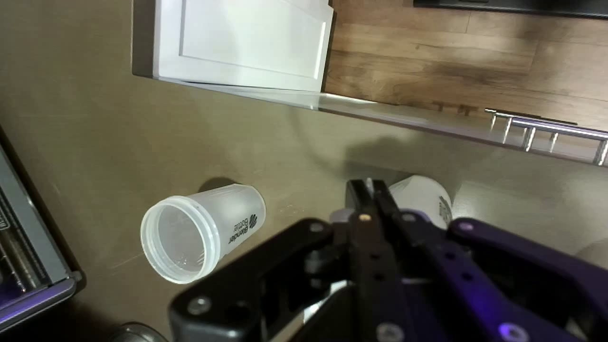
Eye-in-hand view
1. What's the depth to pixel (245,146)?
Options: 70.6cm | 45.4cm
45.4cm
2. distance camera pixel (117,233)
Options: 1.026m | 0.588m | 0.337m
0.588m
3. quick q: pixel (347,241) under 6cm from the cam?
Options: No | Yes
No
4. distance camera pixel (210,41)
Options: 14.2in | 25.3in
25.3in
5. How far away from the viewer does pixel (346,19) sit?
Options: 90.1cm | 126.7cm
126.7cm
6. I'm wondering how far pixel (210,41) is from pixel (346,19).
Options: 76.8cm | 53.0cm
76.8cm
